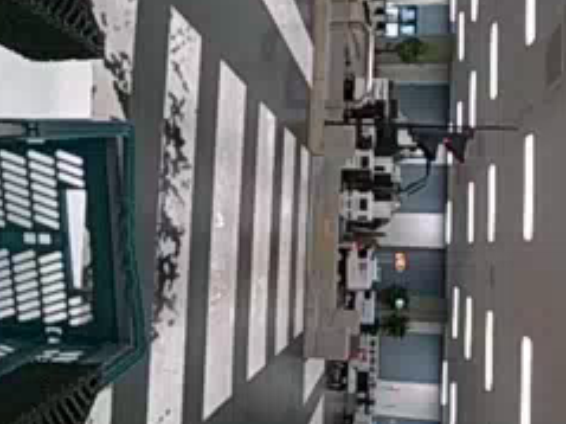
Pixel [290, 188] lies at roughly 541.8 centimetres from the camera.
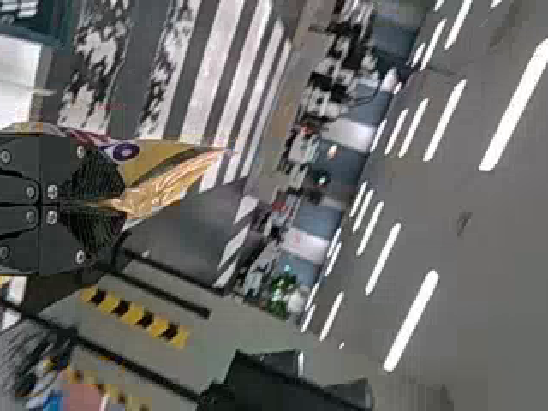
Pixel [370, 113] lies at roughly 1351.5 centimetres from the camera.
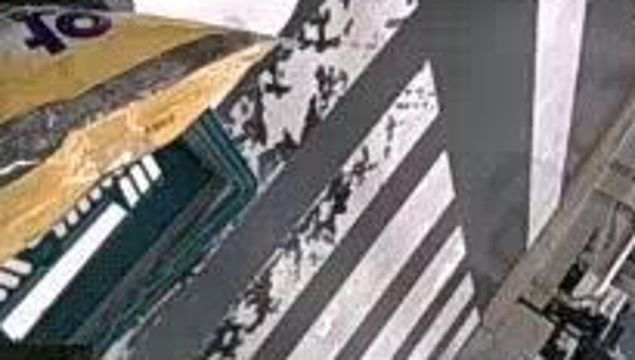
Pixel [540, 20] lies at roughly 339.1 centimetres from the camera.
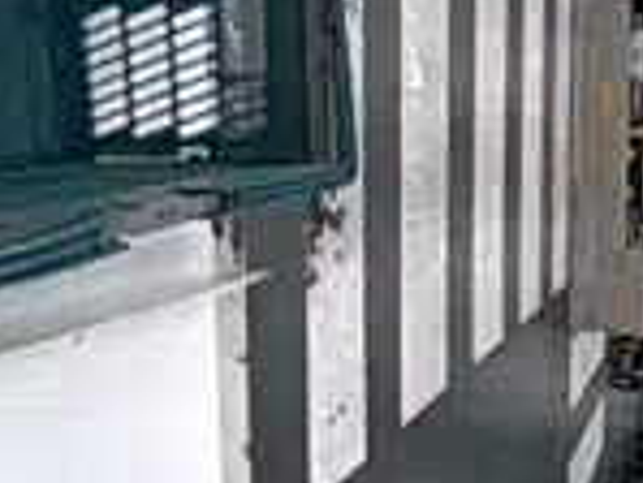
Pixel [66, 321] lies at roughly 52.5 centimetres from the camera.
